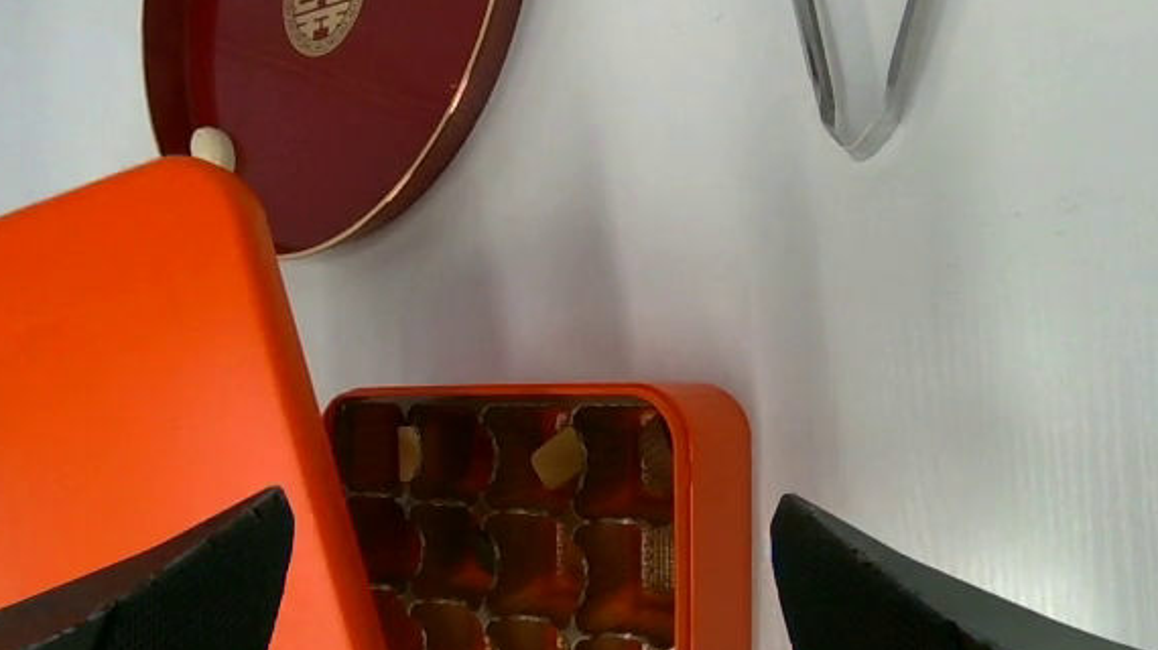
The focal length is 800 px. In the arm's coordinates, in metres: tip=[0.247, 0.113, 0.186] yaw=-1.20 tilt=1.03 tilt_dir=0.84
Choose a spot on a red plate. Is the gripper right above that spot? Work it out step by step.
Red plate: pixel (344, 59)
Spot straight below the gripper: (822, 467)
Gap right in the image ≈ -0.251 m
Gap up in the image ≈ 0.208 m
Image right, in the arm's axes = (cos(yaw), sin(yaw)) = (cos(-1.20), sin(-1.20)) = (0.362, -0.932)
Image up, in the arm's axes = (-sin(yaw), cos(yaw)) = (0.932, 0.362)
Move = gap right × image right + gap up × image up = -0.251 × (0.362, -0.932) + 0.208 × (0.932, 0.362) = (0.103, 0.309) m
Goal = tip + move = (0.247, 0.113) + (0.103, 0.309) = (0.350, 0.422) m
Length of the move = √(0.103² + 0.309²) = 0.326 m
Lined up (within 0.02 m)? 0.326 ≥ 0.02, so no
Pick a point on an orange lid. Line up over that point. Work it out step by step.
Orange lid: pixel (100, 380)
Spot straight below the gripper: (822, 467)
Gap right in the image ≈ -0.130 m
Gap up in the image ≈ 0.026 m
Image right, in the arm's axes = (cos(yaw), sin(yaw)) = (cos(-1.20), sin(-1.20)) = (0.362, -0.932)
Image up, in the arm's axes = (-sin(yaw), cos(yaw)) = (0.932, 0.362)
Move = gap right × image right + gap up × image up = -0.130 × (0.362, -0.932) + 0.026 × (0.932, 0.362) = (-0.023, 0.131) m
Goal = tip + move = (0.247, 0.113) + (-0.023, 0.131) = (0.224, 0.244) m
Length of the move = √((-0.023)² + 0.131²) = 0.133 m
Lined up already (within 0.02 m)? 0.133 ≥ 0.02, so no
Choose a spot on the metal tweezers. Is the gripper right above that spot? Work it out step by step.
Metal tweezers: pixel (868, 143)
Spot straight below the gripper: (822, 467)
Gap right in the image ≈ 0.016 m
Gap up in the image ≈ 0.113 m
Image right, in the arm's axes = (cos(yaw), sin(yaw)) = (cos(-1.20), sin(-1.20)) = (0.362, -0.932)
Image up, in the arm's axes = (-sin(yaw), cos(yaw)) = (0.932, 0.362)
Move = gap right × image right + gap up × image up = 0.016 × (0.362, -0.932) + 0.113 × (0.932, 0.362) = (0.111, 0.026) m
Goal = tip + move = (0.247, 0.113) + (0.111, 0.026) = (0.358, 0.139) m
Length of the move = √(0.111² + 0.026²) = 0.114 m
Lined up (within 0.02 m)? 0.114 ≥ 0.02, so no
